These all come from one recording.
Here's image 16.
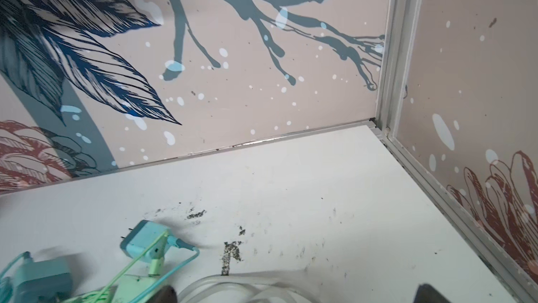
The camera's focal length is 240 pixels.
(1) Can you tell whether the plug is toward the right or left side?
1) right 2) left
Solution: 2
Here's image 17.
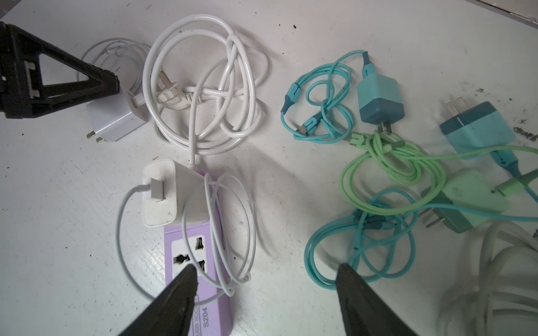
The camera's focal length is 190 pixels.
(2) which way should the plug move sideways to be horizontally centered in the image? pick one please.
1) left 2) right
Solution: 1
